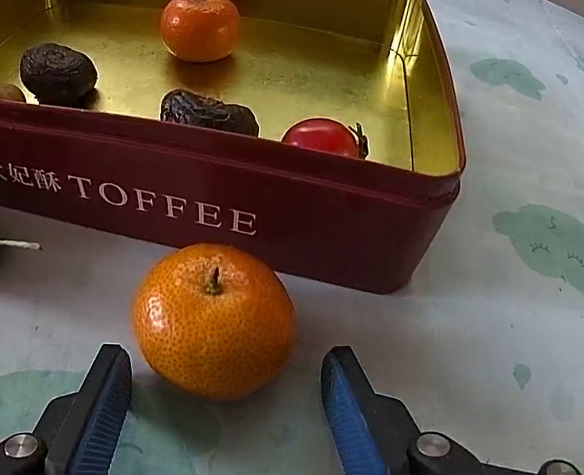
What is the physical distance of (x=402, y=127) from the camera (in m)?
0.211

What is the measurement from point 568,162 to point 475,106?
0.205 ft

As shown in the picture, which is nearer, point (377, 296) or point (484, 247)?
point (377, 296)

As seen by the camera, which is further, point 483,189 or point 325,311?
point 483,189

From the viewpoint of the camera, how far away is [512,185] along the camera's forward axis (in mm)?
199

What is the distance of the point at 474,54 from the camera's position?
0.283 metres

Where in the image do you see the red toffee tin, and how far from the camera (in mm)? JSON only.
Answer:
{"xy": [152, 195], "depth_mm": 133}

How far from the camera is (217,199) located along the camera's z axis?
132mm

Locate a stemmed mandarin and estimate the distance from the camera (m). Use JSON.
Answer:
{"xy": [213, 319], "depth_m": 0.103}

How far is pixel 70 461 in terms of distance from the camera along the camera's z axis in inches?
2.64

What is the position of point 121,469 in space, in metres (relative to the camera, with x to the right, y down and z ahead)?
(-0.043, 0.061, 0.104)

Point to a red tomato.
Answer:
(322,138)

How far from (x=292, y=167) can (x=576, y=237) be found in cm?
14.9

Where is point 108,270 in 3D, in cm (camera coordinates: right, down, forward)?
(-5.9, 1.1, 14.1)

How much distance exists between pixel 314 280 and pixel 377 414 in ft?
0.217

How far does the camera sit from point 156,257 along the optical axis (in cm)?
14.7

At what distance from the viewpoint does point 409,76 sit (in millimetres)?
229

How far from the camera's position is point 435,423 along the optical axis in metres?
0.125

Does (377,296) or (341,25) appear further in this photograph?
(341,25)

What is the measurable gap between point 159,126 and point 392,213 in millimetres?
68
